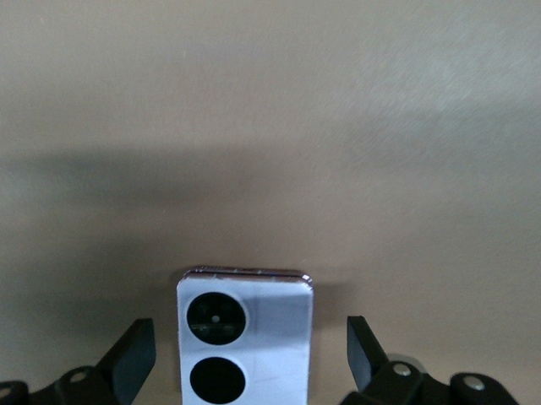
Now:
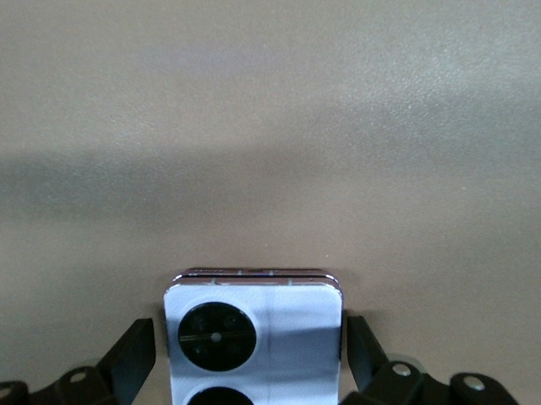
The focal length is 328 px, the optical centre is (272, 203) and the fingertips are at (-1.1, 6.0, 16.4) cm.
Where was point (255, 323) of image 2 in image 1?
[245, 309]
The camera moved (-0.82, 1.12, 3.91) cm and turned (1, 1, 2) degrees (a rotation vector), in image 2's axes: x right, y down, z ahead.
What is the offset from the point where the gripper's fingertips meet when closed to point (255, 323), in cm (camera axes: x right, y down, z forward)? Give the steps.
In image 1: (245, 309)
Lens distortion: small
Corrected for the turn = (245, 309) rotated by (-1, -1, -2) degrees = (243, 317)
Disparity in x = 243 - 255 = -12 px
Pixels from centre = 243 - 272 = -29 px
Depth = (focal length * move right - pixels from centre * move ahead) / disparity = (328 * (-0.82) - (-29) * 3.91) / (-12) = (-268.96 - (-113.39)) / (-12) = -155.57 / (-12) = 13.0 cm
Right of the camera = (x - centre x) * depth / focal length = (255 - 272) * 13.0 / 328 = -0.7 cm
Down from the camera = (y - centre y) * depth / focal length = (323 - 203) * 13.0 / 328 = 4.8 cm
From the fingertips = (right, down, depth) - fingertips = (-0.7, 4.8, 13.0) - (-1.1, 6.0, 16.4) = (0.4, -1.2, -3.4) cm
If I closed now, would that point be between the fingertips? maybe
